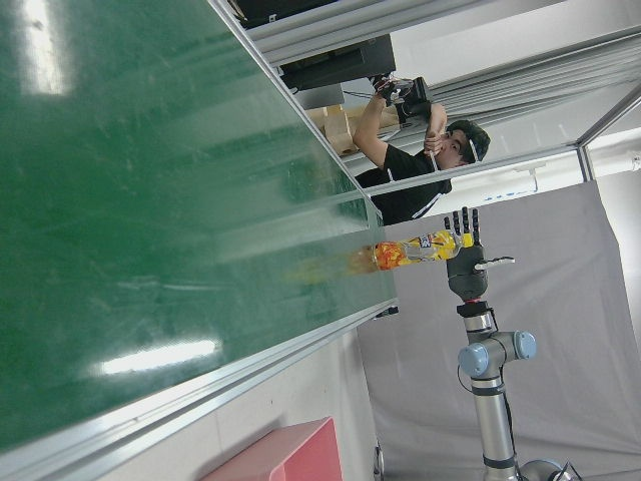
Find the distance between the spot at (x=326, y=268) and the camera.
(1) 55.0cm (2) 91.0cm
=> 1
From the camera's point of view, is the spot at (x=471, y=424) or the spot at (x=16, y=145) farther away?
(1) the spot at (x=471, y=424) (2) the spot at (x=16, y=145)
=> 1
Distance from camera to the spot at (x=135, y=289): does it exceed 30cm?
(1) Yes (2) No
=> 2
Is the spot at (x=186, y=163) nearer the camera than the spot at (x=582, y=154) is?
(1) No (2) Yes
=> 2
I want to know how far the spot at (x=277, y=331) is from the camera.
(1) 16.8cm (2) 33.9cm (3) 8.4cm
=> 2
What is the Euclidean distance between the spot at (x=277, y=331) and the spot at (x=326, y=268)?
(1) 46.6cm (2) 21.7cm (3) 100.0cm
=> 2
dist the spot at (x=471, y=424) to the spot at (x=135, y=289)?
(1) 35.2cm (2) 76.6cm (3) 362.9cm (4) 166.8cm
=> 4
